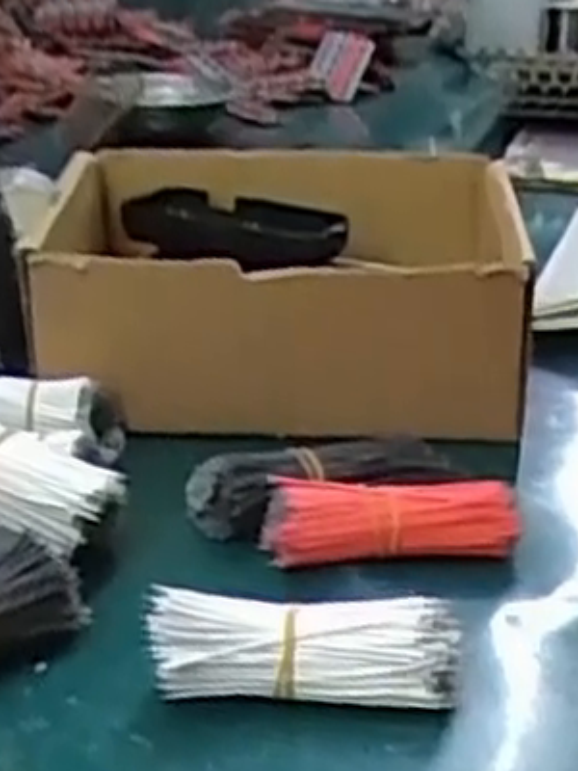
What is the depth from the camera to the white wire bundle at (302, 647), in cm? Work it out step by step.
Edges: (147, 641), (460, 655)
Actual size across the line of sight ≈ 9.9 cm
Size in the image = sqrt((460 - 147)^2 + (655 - 641)^2) = 313 px
Focal length ≈ 1400 px
Distance from the camera = focal length * actual size / size in the image = 1400 * 9.9 / 313 = 44.3 cm
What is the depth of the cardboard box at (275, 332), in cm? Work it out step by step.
Edges: (24, 286), (530, 299)
Actual size across the line of sight ≈ 25.3 cm
Size in the image = sqrt((530 - 24)^2 + (299 - 286)^2) = 506 px
Distance from the camera = focal length * actual size / size in the image = 1400 * 25.3 / 506 = 70.0 cm
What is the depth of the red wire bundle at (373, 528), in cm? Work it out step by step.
Edges: (263, 523), (519, 521)
Actual size across the line of sight ≈ 9.5 cm
Size in the image = sqrt((519 - 263)^2 + (523 - 521)^2) = 256 px
Distance from the camera = focal length * actual size / size in the image = 1400 * 9.5 / 256 = 52.0 cm
